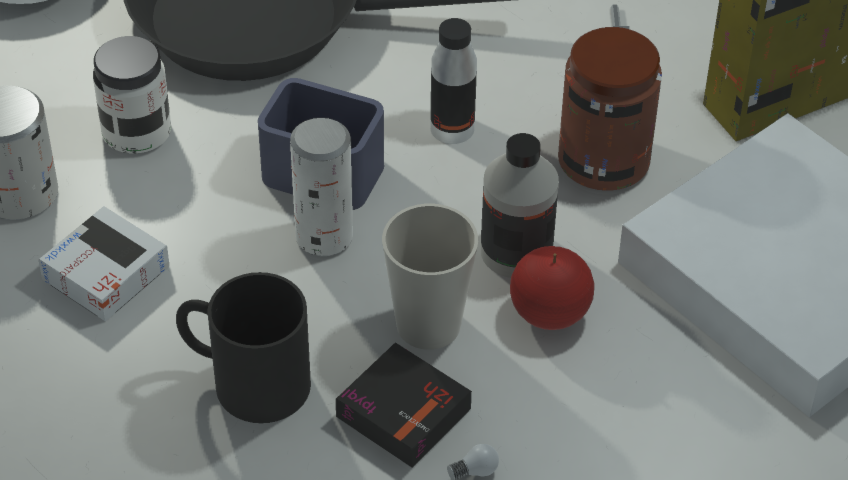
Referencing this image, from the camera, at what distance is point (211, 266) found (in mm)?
1844

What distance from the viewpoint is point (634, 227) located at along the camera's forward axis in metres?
1.81

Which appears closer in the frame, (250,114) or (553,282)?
(553,282)

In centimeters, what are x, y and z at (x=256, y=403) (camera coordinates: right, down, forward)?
(-14.2, 13.8, 170.5)

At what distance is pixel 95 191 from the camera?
190.6 centimetres

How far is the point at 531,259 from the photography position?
5.801ft

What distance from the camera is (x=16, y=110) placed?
1821 millimetres

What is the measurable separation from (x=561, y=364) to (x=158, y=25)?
0.58m

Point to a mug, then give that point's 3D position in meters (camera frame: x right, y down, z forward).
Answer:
(258,369), at (-0.137, 0.107, 1.671)

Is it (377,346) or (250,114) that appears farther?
(250,114)

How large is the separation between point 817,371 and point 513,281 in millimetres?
274

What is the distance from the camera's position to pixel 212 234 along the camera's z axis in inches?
73.65

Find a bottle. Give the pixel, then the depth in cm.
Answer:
(453, 83), 189.2 cm

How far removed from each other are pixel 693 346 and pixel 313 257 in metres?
0.36

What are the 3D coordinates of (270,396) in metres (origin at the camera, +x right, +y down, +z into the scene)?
(-0.130, 0.132, 1.700)

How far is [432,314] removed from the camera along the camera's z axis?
5.697 ft

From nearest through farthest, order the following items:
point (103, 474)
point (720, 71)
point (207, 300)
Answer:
point (103, 474) → point (207, 300) → point (720, 71)

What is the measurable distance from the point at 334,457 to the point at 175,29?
1.835 feet

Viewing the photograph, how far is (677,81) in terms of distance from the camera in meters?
2.01
